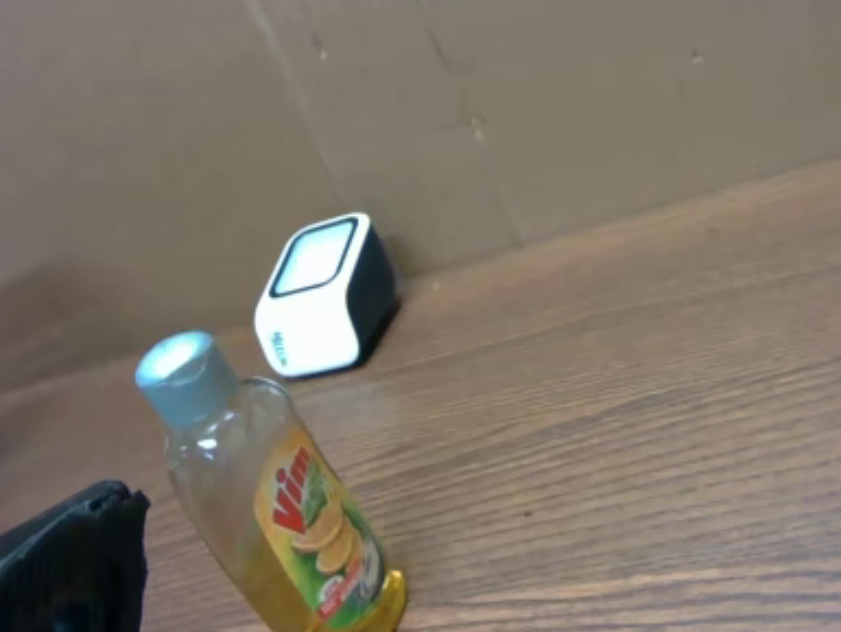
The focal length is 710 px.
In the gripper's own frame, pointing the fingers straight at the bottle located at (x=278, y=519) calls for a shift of 10 centimeters to the left and 14 centimeters down.
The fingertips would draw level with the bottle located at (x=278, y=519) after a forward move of 14 centimeters.
